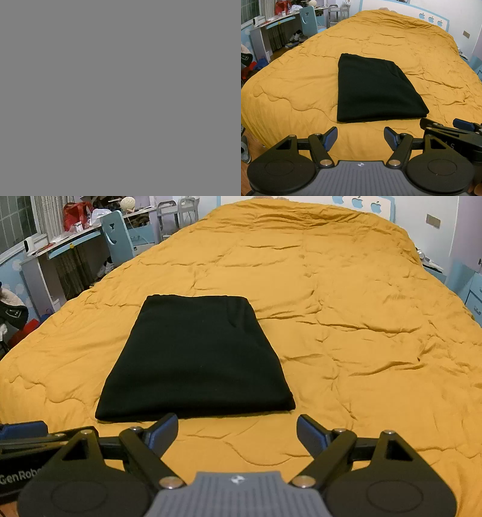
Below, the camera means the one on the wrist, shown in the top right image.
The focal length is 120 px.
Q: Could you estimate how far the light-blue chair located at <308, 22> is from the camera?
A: 40.8in
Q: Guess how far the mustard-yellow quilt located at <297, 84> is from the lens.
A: 13.6in
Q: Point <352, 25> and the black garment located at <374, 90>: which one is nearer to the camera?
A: The black garment located at <374, 90>
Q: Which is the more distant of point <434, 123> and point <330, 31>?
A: Point <330, 31>
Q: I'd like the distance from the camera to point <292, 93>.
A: 12.1in
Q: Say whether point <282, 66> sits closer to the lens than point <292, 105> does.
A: No
